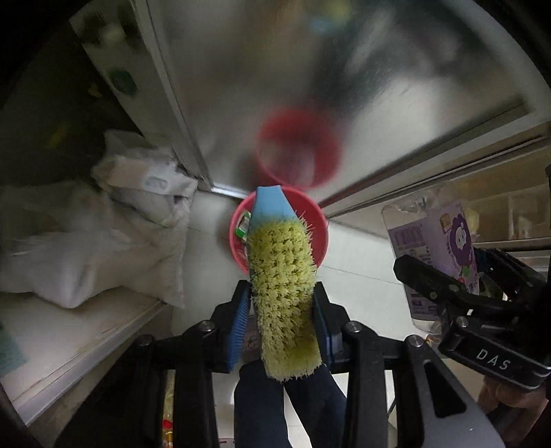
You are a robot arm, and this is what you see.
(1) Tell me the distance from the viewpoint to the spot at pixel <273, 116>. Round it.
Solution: about 25 centimeters
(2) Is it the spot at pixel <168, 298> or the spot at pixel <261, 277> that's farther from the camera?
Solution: the spot at pixel <168, 298>
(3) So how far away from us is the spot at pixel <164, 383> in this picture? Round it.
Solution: about 6 centimeters
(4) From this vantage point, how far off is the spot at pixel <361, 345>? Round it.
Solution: about 6 centimeters
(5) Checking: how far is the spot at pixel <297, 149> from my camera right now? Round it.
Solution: about 33 centimeters
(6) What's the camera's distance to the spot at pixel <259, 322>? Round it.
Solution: about 11 centimeters
